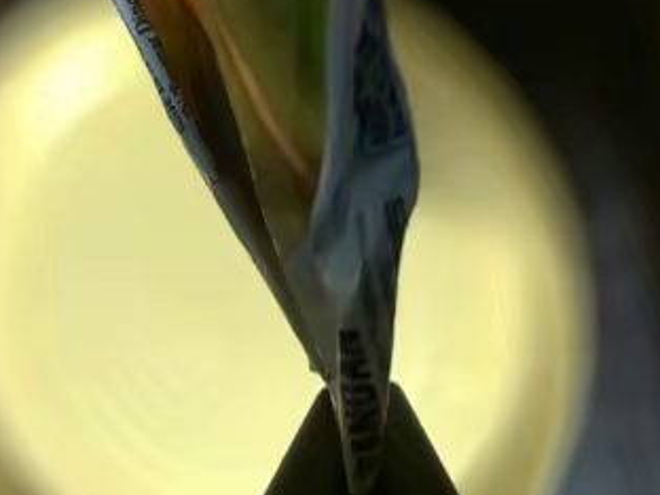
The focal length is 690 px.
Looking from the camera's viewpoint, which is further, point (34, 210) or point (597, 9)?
point (34, 210)

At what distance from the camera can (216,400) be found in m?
0.196

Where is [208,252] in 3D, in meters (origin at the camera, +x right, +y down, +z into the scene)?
(-0.033, 0.001, 0.191)

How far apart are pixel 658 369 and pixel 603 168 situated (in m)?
0.054

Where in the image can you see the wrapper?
(280,94)

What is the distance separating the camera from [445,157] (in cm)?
17.7

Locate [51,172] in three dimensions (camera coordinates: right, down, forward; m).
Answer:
(-0.077, -0.021, 0.192)

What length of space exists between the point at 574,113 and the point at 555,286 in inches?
1.78

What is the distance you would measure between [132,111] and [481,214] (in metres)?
0.099

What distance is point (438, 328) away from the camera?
0.183 m

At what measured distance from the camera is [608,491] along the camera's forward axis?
0.183m

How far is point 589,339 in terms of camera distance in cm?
18.0

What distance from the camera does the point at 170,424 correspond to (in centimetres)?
19.8

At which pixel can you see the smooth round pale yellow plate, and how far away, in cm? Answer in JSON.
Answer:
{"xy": [60, 347], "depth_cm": 19.7}

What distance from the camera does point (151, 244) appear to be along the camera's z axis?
0.192 meters

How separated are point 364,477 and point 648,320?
129 mm

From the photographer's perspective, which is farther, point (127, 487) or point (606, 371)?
point (127, 487)

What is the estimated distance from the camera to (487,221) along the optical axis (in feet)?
0.571

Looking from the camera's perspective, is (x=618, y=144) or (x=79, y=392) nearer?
(x=618, y=144)
